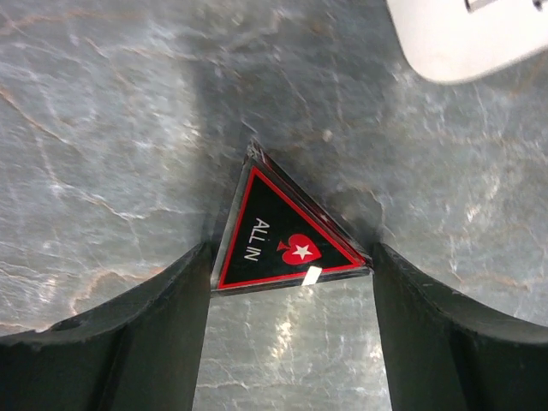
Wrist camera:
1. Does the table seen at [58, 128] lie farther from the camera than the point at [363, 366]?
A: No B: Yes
A
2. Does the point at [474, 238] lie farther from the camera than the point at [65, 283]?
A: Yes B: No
B
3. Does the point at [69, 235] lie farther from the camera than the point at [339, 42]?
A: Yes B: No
A
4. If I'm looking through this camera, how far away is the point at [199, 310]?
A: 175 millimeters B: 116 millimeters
B
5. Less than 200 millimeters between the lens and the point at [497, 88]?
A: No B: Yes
B
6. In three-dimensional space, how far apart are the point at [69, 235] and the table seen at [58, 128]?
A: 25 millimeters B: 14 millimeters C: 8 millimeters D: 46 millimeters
D
